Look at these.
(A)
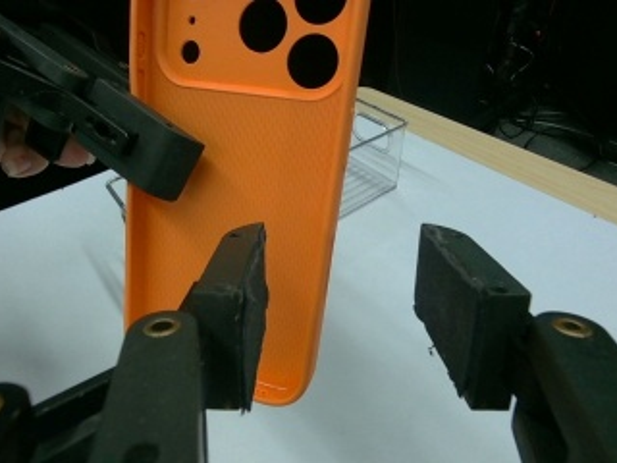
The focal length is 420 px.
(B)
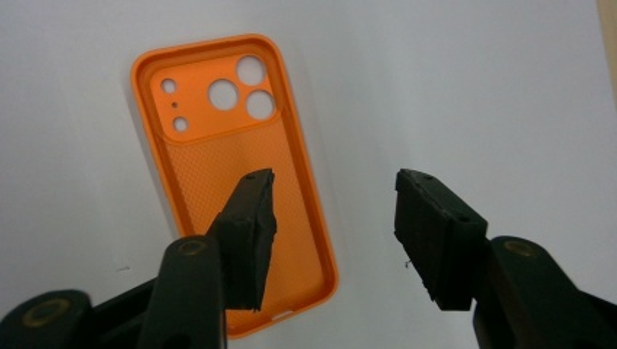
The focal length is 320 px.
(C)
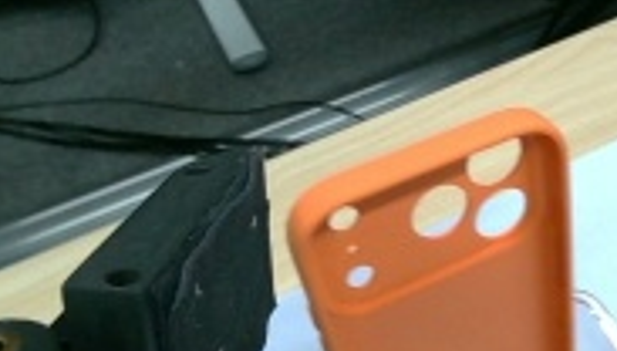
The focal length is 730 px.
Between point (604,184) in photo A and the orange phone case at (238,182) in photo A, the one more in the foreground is the orange phone case at (238,182) in photo A.
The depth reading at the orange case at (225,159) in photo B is 6.7 in.
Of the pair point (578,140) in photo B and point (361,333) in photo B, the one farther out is point (578,140) in photo B.
